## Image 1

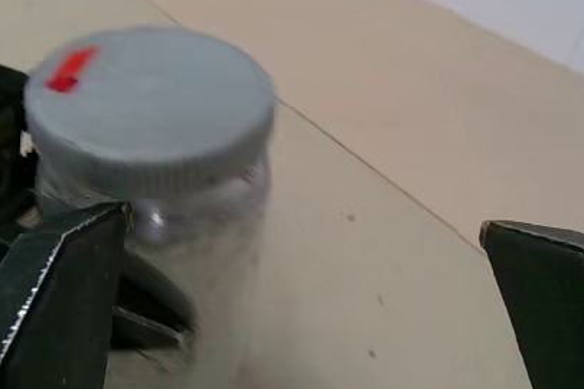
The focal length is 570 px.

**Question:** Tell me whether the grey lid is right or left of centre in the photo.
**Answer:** left

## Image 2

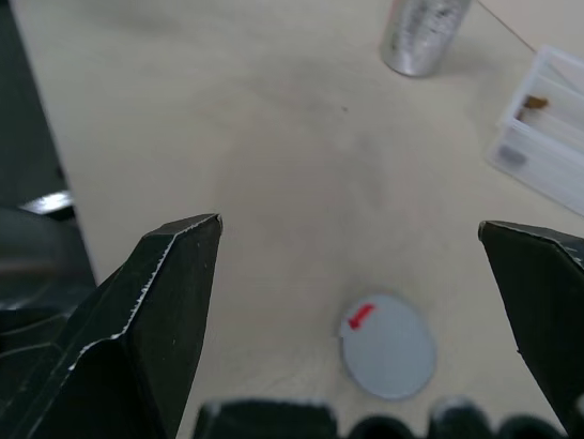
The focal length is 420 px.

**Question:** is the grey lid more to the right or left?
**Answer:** right

